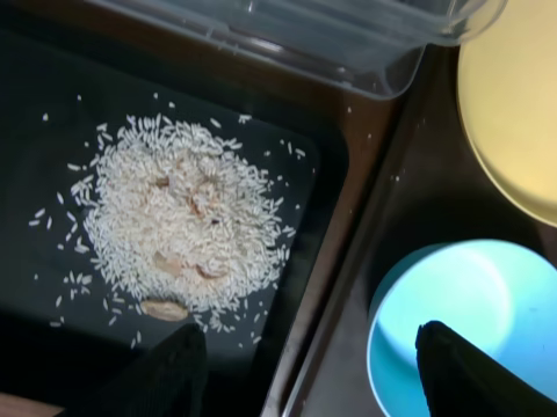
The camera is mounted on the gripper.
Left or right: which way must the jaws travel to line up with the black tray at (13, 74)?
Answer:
Left.
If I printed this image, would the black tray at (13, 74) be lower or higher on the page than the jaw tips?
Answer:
Higher.
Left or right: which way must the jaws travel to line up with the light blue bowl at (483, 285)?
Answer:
Right.
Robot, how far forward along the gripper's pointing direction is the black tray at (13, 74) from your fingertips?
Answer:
Approx. 0.149 m.
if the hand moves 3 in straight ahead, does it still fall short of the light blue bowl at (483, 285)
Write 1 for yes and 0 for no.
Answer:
1
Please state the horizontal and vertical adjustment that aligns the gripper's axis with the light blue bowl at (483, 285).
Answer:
0.113 m right, then 0.079 m down.
